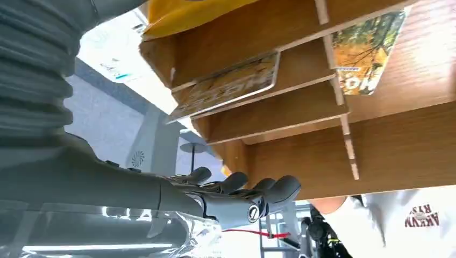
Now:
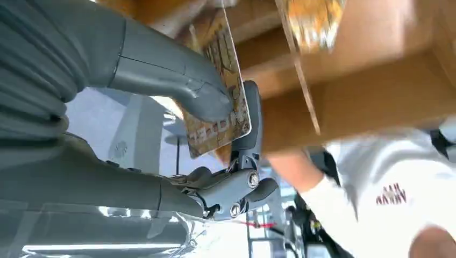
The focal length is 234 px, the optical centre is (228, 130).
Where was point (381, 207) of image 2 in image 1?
[410, 230]
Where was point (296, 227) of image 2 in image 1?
[311, 240]
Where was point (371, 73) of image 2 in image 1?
[417, 118]
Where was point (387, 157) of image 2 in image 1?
hidden
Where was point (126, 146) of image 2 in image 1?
[143, 155]
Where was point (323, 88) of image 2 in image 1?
[362, 130]
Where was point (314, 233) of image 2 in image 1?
[331, 246]
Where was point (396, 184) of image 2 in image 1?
[426, 205]
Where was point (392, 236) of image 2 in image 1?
out of view
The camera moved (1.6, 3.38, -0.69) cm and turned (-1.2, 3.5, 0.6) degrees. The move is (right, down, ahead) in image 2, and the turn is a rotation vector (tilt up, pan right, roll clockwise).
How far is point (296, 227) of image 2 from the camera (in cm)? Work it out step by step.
Match in image 1: (311, 240)
Lens distortion: small
Without the rotation = (311, 240) rotated by (1.2, -3.5, -0.6) degrees = (296, 231)
Disparity in y = 231 - 227 = 4 px, too small to triangulate
Estimated depth ~ 186.3 cm
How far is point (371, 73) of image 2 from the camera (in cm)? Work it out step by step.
Match in image 1: (417, 118)
Lens distortion: small
Without the rotation = (417, 118) rotated by (1.2, -3.5, -0.6) degrees = (395, 112)
Disparity in y = 112 - 73 = 39 px
Pixels from centre = 112 - 130 = -18 px
Depth = (focal length * move down - pixels from centre * move ahead) / disparity = (234 * 3.38 - (-18) * (-0.69)) / 39 = (790.92 - 12.42) / 39 = 778.5 / 39 = 20.0 cm
